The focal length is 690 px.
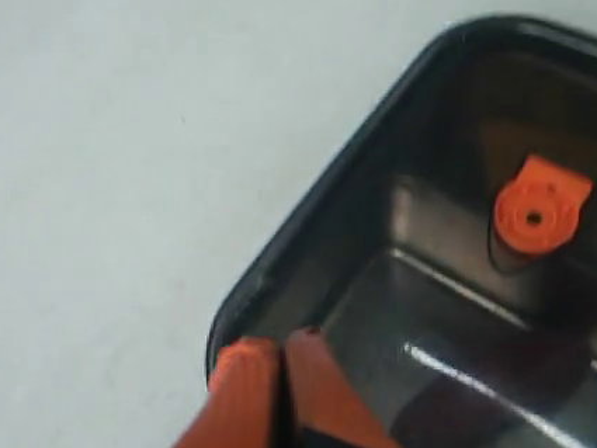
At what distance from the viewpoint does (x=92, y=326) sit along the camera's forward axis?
335 millimetres

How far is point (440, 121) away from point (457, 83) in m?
0.021

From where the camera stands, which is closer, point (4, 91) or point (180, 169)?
point (180, 169)

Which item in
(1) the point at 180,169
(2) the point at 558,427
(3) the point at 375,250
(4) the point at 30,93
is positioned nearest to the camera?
(2) the point at 558,427

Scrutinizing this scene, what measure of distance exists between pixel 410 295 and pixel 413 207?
0.130 ft

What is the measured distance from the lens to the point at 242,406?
91mm

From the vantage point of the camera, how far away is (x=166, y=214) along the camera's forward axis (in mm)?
366

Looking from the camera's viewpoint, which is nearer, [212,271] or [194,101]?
[212,271]

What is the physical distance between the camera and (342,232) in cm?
29.4

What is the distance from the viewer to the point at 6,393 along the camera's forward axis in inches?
12.62

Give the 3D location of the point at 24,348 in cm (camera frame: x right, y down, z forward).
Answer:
(-13.2, 6.0, 33.1)

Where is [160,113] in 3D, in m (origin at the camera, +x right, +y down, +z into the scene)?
(-0.082, -0.066, 0.406)

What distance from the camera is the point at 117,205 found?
372mm

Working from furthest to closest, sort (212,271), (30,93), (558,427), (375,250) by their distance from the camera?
(30,93) → (212,271) → (375,250) → (558,427)

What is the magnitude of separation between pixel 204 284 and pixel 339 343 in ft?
0.258

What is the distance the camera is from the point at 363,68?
0.410 meters

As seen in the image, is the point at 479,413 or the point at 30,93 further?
the point at 30,93

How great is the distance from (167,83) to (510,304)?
239 mm

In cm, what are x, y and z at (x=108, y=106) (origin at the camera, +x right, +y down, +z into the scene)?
(-11.5, -7.1, 41.3)

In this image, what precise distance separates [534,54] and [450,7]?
12.0cm

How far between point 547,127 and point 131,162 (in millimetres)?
219

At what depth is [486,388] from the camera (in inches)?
11.46

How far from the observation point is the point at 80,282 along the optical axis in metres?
0.348
